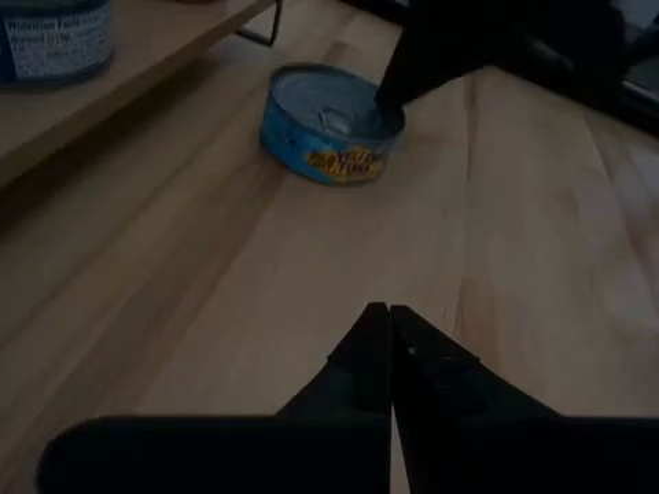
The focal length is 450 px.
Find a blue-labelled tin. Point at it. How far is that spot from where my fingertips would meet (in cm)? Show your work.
Where the fingertips would meet: pixel (395, 329), depth ≈ 11.0 cm
Blue-labelled tin: pixel (328, 132), depth ≈ 24.2 cm
Forward = object depth - fingertip depth = 24.2 - 11.0 = 13.2 cm
Right of the fingertips ≈ -2.4 cm
Down from the fingertips ≈ -8.4 cm
Distance = sqrt(forward^2 + right^2 + down^2) = sqrt(13.2^2 + (-2.4)^2 + (-8.4)^2) = 15.8 cm
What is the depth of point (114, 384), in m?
0.149
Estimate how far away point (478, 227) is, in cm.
28.1
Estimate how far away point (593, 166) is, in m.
0.403
